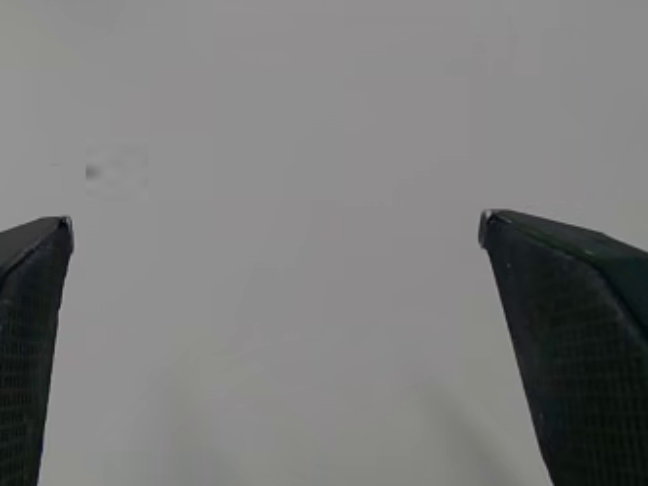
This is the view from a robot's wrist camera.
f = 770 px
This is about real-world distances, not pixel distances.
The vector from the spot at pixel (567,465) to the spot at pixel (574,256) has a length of 2 cm.
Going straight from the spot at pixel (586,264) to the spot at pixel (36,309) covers 6 cm.
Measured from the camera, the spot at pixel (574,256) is 8 cm away.
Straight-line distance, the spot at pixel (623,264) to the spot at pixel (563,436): 2 cm.
